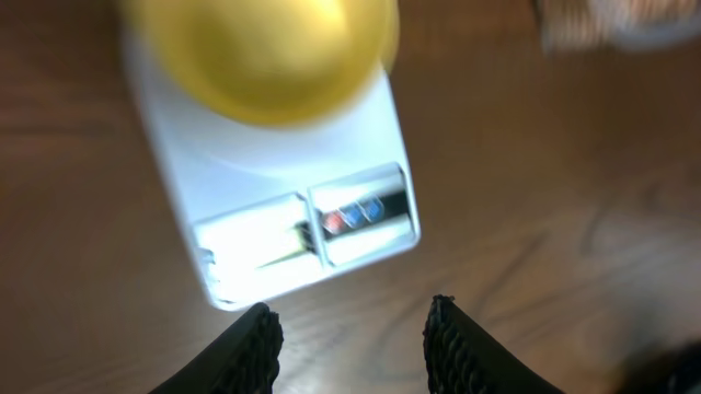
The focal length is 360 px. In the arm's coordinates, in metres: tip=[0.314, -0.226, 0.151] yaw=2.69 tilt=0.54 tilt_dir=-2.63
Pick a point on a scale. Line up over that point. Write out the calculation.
Scale: at (292, 200)
Spot straight below the gripper: (280, 244)
Offset right in the picture ≈ 0.007 m
Offset up in the picture ≈ 0.028 m
Picture right, in the arm's axes = (cos(yaw), sin(yaw)) = (cos(2.69), sin(2.69)) = (-0.900, 0.436)
Picture up, in the arm's axes = (-sin(yaw), cos(yaw)) = (-0.436, -0.900)
Move = offset right × picture right + offset up × picture up = 0.007 × (-0.900, 0.436) + 0.028 × (-0.436, -0.900) = (-0.019, -0.022) m
Target = tip + move = (0.314, -0.226) + (-0.019, -0.022) = (0.295, -0.248) m
Length of the move = √((-0.019)² + (-0.022)²) = 0.029 m
Lined up before the move (within 0.02 m)? 0.029 ≥ 0.02, so no
